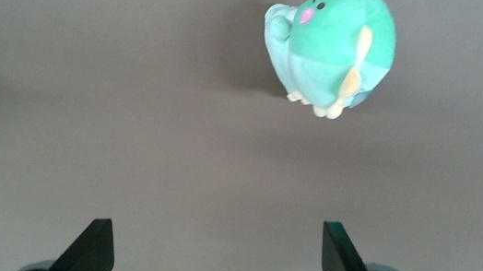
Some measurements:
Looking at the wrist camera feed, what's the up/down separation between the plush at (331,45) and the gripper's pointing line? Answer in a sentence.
Looking through the wrist camera, the vertical separation between the gripper's forward line and the plush at (331,45) is 9.0 cm up.

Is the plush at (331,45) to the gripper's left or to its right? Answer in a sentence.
To bring the tool in line with the plush at (331,45), nudge it right.

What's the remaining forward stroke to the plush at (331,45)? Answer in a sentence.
Projected onto the approach axis, the distance from the fingertips to the plush at (331,45) comes to 17.4 cm.

